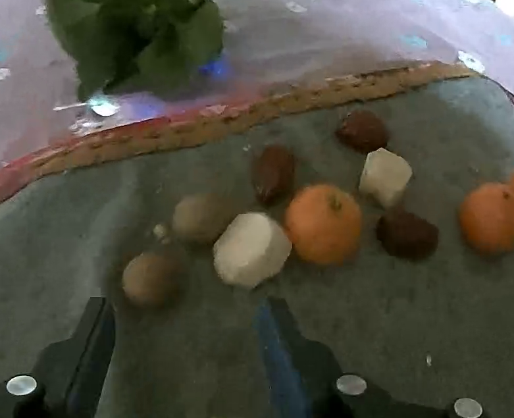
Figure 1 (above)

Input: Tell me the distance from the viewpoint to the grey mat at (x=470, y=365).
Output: 5.8 inches
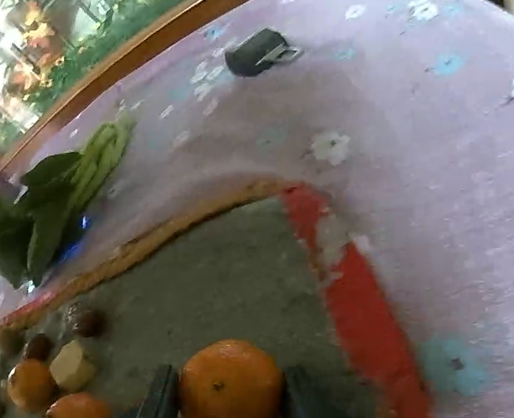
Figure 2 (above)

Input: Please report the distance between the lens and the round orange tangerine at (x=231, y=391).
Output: 3.9 inches
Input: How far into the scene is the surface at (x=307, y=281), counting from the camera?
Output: 5.8 inches
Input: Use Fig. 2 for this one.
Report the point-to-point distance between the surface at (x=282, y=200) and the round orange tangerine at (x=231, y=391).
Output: 3.7 inches
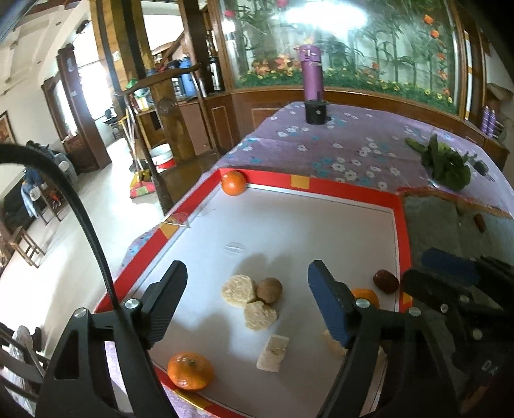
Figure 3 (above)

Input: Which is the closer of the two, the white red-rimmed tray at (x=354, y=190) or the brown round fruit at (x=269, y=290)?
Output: The brown round fruit
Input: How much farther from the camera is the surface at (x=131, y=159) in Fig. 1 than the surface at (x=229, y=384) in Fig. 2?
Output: 3.5 inches
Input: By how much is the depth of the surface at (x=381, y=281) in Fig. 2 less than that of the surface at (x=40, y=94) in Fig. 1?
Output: 4.0 inches
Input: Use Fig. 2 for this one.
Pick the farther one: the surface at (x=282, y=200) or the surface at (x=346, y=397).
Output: The surface at (x=282, y=200)
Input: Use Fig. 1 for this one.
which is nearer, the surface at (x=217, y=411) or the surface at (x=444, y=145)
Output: The surface at (x=217, y=411)
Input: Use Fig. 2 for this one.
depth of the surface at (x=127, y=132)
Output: 16.2 inches
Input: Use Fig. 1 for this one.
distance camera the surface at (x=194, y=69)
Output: 8.4 inches
